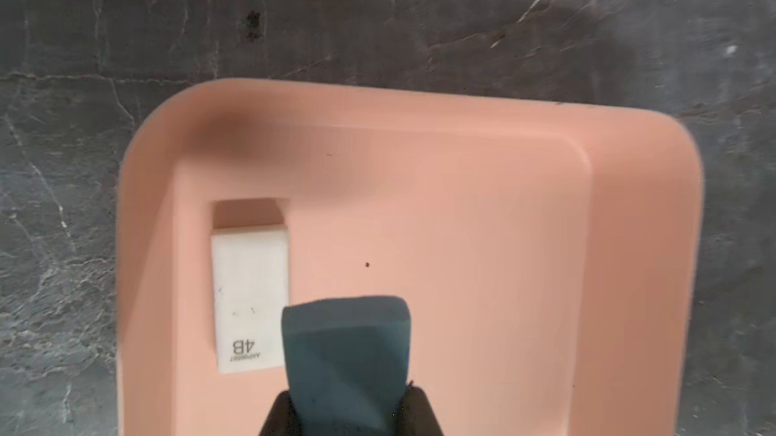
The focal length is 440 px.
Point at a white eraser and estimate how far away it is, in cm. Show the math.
Location: (249, 300)
Endpoints: (249, 227), (255, 370)
Size in pixels = sqrt((255 - 249)^2 + (370 - 227)^2) = 143 px
True size: about 4.4 cm
Depth = focal length * true size / size in pixels = 440 * 4.4 / 143 = 13.5 cm
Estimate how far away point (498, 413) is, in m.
0.182
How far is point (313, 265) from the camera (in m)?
0.153
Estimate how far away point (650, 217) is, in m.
0.159
